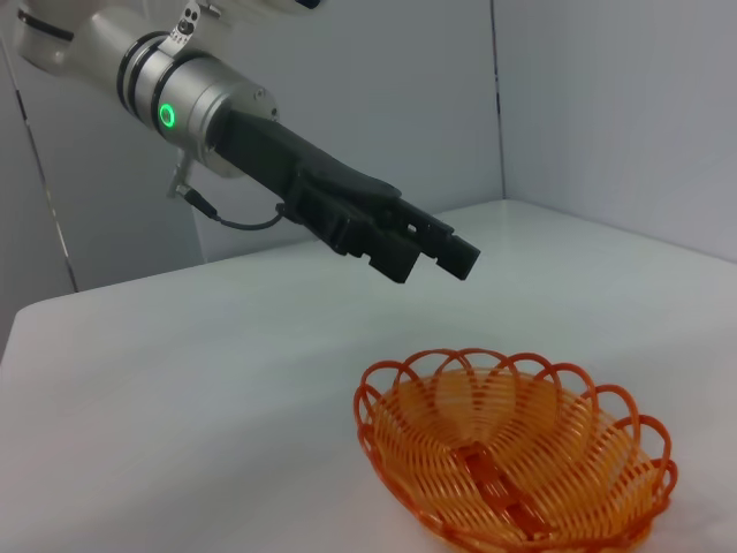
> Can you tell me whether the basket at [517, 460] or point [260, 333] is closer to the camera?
The basket at [517, 460] is closer to the camera.
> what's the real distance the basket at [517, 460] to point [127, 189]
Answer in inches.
It's about 37.1 in.
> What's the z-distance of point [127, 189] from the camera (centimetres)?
Looks like 112.9 cm.
